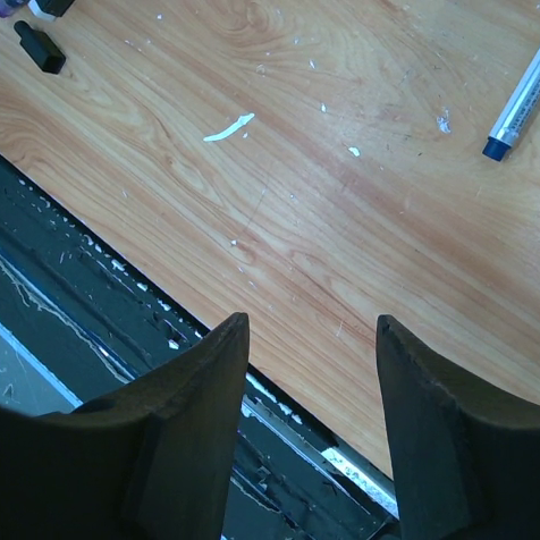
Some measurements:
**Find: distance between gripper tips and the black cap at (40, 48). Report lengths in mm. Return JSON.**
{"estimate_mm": 243}

